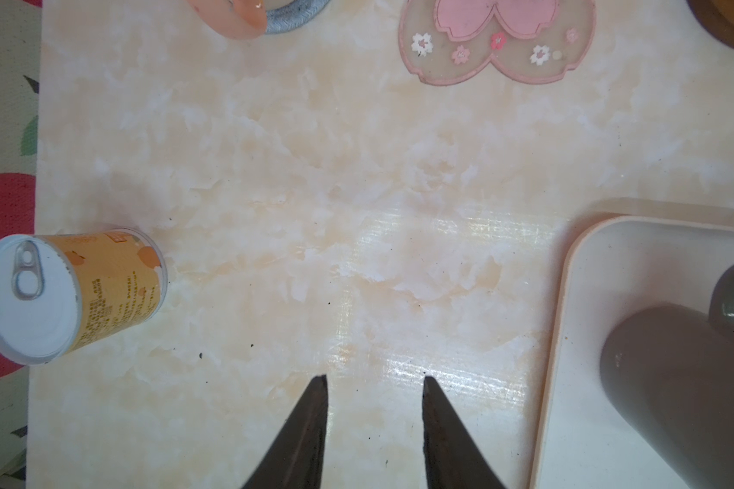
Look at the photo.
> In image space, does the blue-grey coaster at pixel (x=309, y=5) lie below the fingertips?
no
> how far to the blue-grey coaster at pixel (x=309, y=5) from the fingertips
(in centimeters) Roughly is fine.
22 centimeters
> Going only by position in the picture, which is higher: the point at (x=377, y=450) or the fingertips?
the fingertips
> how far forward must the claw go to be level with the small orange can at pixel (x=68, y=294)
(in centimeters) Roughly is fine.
7 centimeters
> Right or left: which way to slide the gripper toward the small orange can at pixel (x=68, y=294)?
left
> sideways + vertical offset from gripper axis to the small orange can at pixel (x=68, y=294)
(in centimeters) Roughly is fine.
left: 18 centimeters, down: 2 centimeters
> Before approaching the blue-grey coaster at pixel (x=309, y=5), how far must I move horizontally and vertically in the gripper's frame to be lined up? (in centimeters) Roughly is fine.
left: 4 centimeters, up: 12 centimeters
